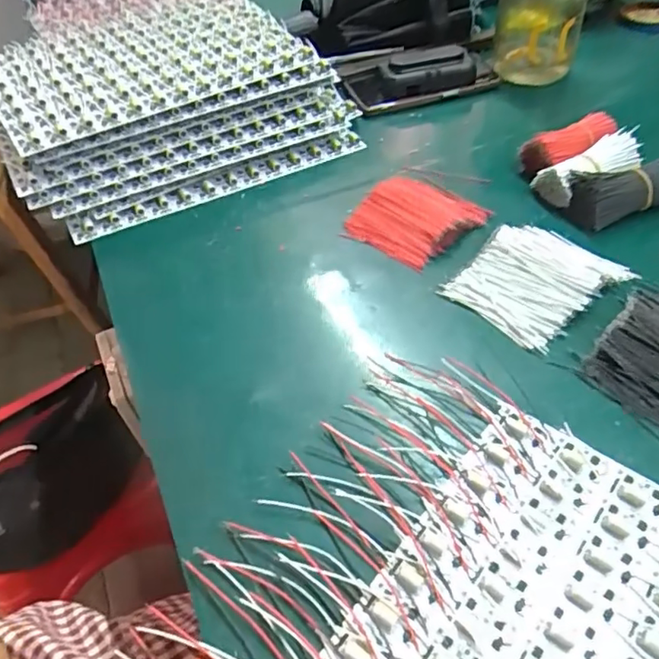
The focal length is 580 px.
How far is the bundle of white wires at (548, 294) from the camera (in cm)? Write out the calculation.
Edges: (437, 294), (639, 277)
Real size ~ 15.0 cm
Size in pixels = sqrt((639 - 437)**2 + (294 - 277)**2) = 203 px
Depth = focal length * real size / size in pixels = 580 * 15.0 / 203 = 42.9 cm
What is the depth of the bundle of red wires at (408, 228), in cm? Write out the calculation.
Edges: (344, 229), (490, 214)
Real size ~ 12.4 cm
Size in pixels = sqrt((490 - 344)**2 + (229 - 214)**2) = 147 px
Depth = focal length * real size / size in pixels = 580 * 12.4 / 147 = 48.9 cm
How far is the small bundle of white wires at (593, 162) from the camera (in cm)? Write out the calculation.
Edges: (530, 186), (638, 127)
Real size ~ 10.6 cm
Size in pixels = sqrt((638 - 530)**2 + (186 - 127)**2) = 123 px
Depth = focal length * real size / size in pixels = 580 * 10.6 / 123 = 50.0 cm
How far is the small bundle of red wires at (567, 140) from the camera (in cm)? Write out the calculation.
Edges: (521, 164), (614, 119)
Real size ~ 9.4 cm
Size in pixels = sqrt((614 - 521)**2 + (164 - 119)**2) = 103 px
Depth = focal length * real size / size in pixels = 580 * 9.4 / 103 = 52.9 cm
